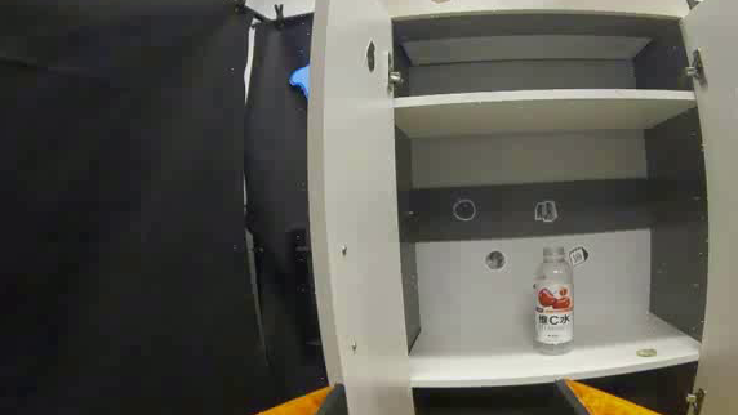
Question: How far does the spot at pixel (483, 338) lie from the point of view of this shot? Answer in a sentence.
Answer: Measured from the camera, the spot at pixel (483, 338) is 696 millimetres away.

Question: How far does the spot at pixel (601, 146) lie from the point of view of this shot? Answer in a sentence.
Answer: Measured from the camera, the spot at pixel (601, 146) is 713 millimetres away.

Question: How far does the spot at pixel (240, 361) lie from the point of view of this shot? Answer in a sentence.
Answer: Measured from the camera, the spot at pixel (240, 361) is 1131 millimetres away.

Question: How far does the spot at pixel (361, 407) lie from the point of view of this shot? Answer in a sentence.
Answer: Measured from the camera, the spot at pixel (361, 407) is 334 millimetres away.

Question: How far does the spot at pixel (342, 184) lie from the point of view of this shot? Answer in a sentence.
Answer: Measured from the camera, the spot at pixel (342, 184) is 346 millimetres away.

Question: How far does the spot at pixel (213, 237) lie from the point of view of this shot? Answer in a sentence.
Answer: Measured from the camera, the spot at pixel (213, 237) is 1085 millimetres away.

